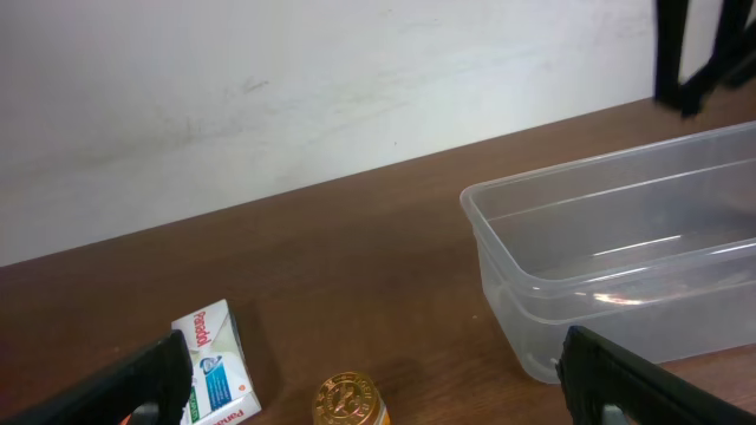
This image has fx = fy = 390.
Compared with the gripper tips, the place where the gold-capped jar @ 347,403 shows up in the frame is lower.
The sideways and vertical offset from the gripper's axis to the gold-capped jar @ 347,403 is 2 cm left and 12 cm down.
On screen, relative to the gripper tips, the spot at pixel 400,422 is lower.
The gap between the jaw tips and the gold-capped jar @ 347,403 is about 15 cm.
